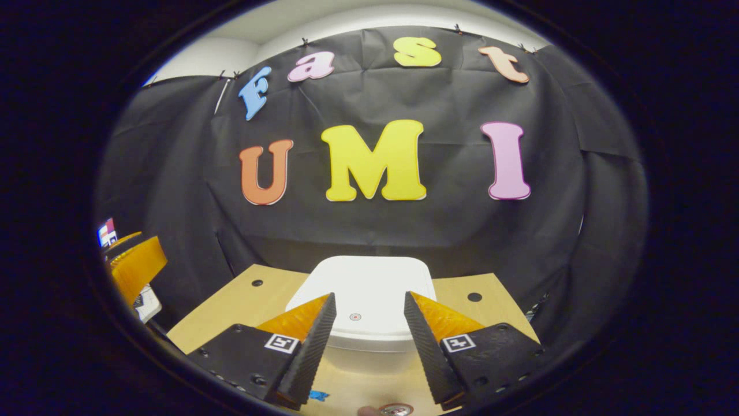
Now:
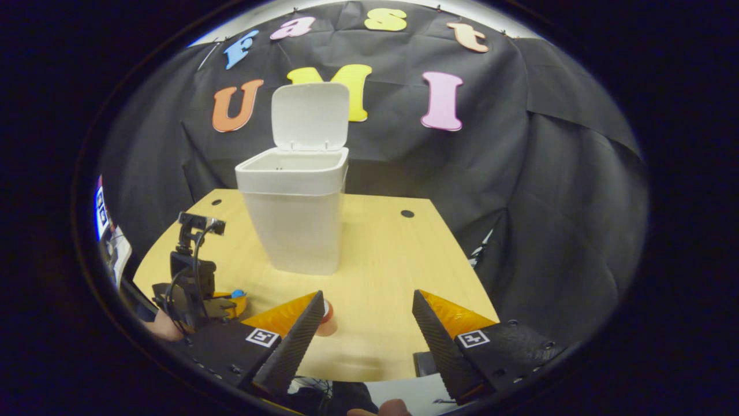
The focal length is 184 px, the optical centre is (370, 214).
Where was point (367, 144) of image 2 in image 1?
[429, 228]
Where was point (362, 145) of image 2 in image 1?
[424, 229]
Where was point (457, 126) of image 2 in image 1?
[526, 192]
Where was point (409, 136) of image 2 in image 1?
[476, 213]
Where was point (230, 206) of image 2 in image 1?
[273, 291]
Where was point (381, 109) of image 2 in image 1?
[442, 182]
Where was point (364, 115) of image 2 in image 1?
[422, 192]
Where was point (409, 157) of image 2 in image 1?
[477, 235]
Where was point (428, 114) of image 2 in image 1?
[495, 182]
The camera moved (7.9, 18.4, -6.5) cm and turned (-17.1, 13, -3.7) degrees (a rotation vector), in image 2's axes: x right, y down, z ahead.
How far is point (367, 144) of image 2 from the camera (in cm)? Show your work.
Match in image 1: (429, 228)
Lens distortion: too large to triangulate
Depth ~ 67.3 cm
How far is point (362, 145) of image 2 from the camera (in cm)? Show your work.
Match in image 1: (424, 229)
Lens distortion: too large to triangulate
Depth ~ 67.4 cm
